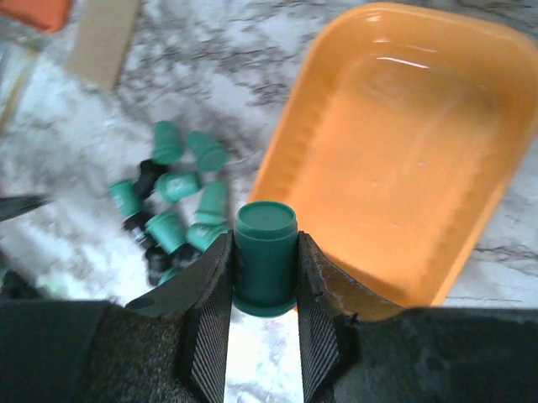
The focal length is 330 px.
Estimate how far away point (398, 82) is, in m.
0.286
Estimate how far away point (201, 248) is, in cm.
34.9
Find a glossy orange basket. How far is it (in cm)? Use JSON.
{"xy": [406, 130], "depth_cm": 28.5}
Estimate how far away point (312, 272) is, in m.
0.096
